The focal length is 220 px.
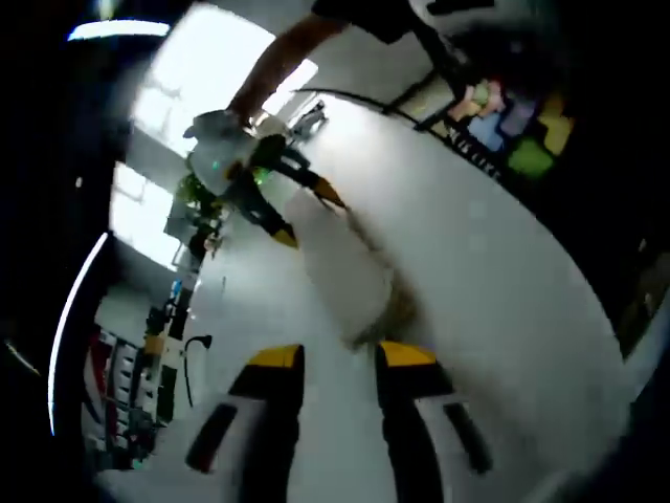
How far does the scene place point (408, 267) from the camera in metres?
0.17

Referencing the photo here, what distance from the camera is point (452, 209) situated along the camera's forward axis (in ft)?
0.52

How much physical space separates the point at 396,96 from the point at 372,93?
10.73 inches

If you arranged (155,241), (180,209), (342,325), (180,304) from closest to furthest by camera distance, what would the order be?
(342,325) → (180,209) → (180,304) → (155,241)

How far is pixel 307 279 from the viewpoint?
25.6 centimetres

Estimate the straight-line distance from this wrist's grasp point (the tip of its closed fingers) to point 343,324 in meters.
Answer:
0.02

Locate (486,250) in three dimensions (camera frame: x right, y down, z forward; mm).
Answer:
(97, 3, 125)

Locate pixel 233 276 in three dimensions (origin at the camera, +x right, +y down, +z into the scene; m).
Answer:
(-0.265, 0.072, 0.487)

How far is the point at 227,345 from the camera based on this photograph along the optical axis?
0.34 meters

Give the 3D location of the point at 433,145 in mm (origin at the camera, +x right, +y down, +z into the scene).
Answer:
(101, -112, 208)

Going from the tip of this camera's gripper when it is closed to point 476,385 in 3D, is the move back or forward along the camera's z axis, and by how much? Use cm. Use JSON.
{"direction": "back", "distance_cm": 3.5}

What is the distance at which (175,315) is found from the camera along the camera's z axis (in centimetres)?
208.1

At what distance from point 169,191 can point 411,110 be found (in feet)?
9.73

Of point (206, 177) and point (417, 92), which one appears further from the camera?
point (417, 92)

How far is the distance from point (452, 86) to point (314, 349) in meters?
0.40

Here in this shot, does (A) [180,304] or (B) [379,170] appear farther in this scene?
(A) [180,304]

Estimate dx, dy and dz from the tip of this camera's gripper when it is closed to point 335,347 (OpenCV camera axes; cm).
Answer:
(-0.3, 3.7, 5.2)

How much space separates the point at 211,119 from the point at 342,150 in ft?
0.85

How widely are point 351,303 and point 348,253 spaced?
4.5 cm

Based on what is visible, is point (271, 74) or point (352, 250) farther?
point (271, 74)

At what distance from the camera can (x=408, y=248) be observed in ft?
0.57

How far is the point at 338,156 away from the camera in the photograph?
37.2 centimetres

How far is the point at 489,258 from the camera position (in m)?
0.12

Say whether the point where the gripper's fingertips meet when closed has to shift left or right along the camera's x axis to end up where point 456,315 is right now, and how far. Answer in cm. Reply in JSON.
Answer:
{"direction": "right", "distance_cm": 7.5}

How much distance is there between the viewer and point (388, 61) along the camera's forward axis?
1.61 meters

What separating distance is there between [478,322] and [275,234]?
23.6cm

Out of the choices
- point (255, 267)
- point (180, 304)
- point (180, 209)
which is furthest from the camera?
point (180, 304)
